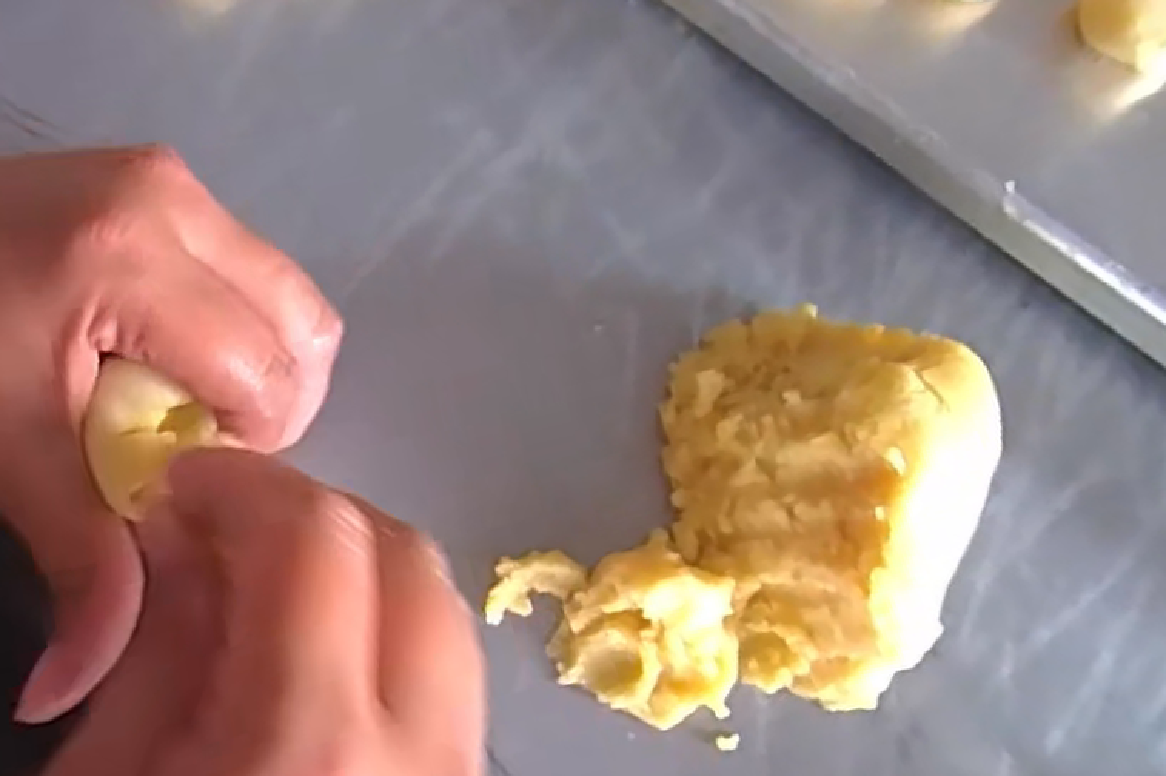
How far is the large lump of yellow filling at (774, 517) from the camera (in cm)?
25.6
